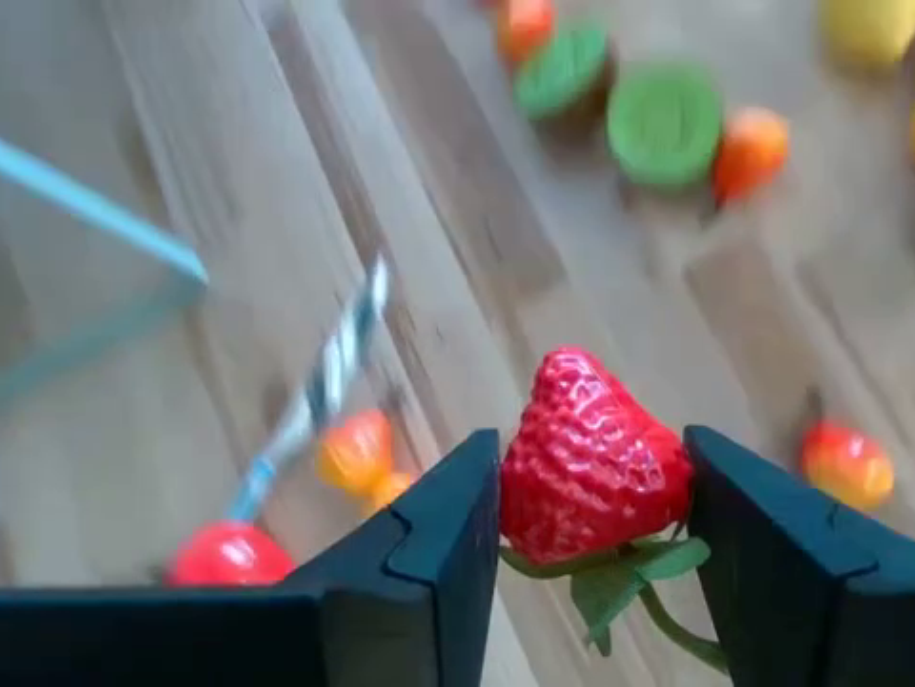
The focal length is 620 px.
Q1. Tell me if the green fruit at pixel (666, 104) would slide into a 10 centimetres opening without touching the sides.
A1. Yes

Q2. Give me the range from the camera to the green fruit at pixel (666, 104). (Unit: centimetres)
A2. Around 25.6 centimetres

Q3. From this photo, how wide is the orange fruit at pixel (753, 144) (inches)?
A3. Around 1.1 inches

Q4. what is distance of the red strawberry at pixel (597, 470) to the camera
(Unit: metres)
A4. Around 0.091 metres

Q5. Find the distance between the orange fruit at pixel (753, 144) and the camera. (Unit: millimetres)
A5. Around 255 millimetres

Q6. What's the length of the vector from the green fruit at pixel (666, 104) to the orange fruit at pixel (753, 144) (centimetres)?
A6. Around 4.0 centimetres

